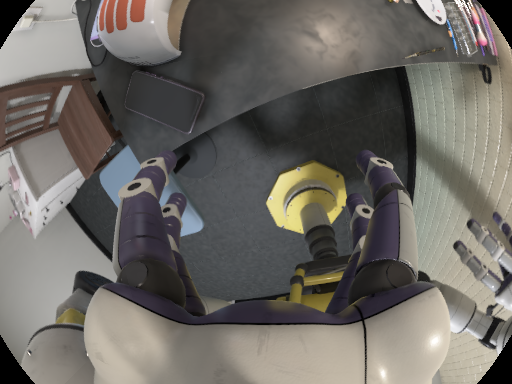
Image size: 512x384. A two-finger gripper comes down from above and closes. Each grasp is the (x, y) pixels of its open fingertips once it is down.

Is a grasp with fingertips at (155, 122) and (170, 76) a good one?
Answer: Yes

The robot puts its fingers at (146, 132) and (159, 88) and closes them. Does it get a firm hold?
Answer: No

